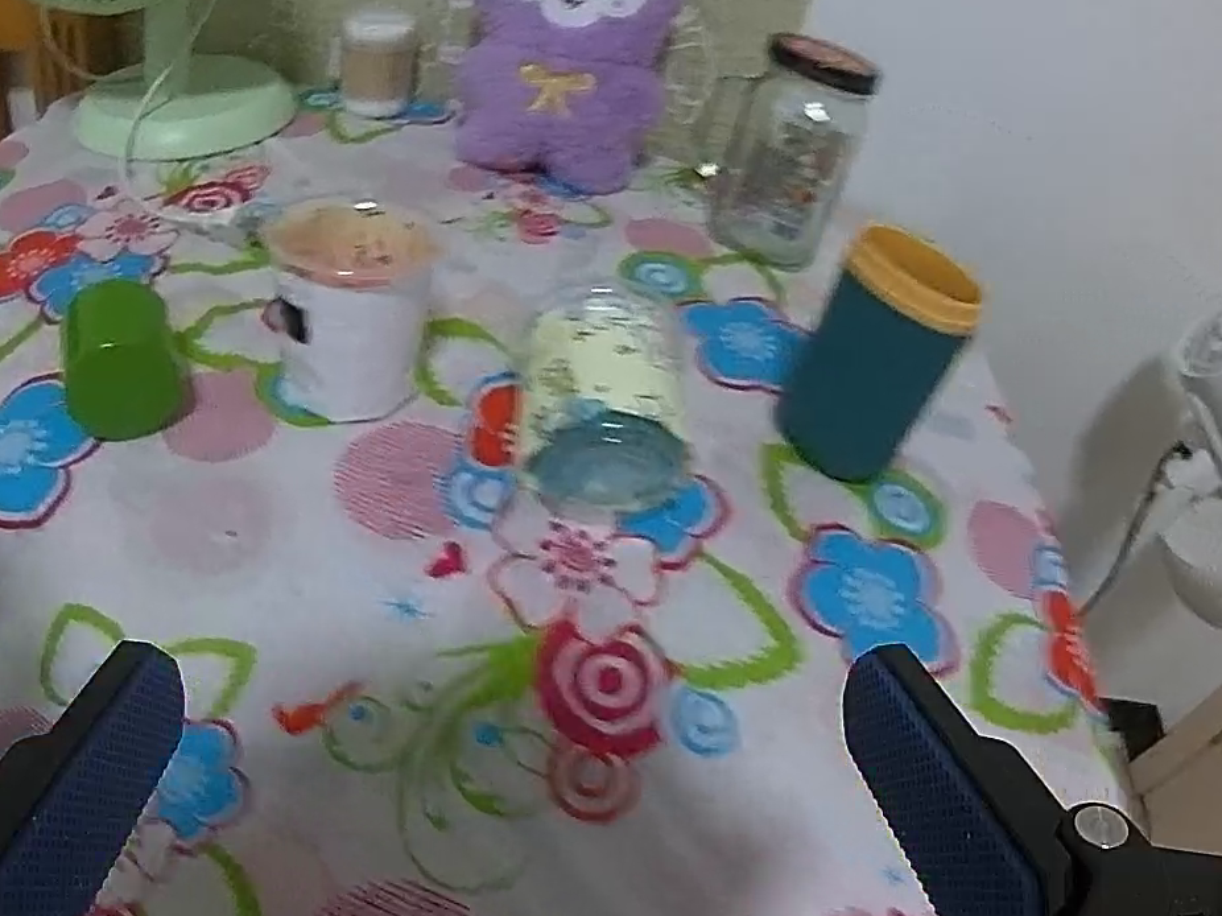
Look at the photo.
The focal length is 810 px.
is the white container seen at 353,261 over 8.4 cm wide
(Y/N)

N

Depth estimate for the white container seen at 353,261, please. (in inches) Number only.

12.3

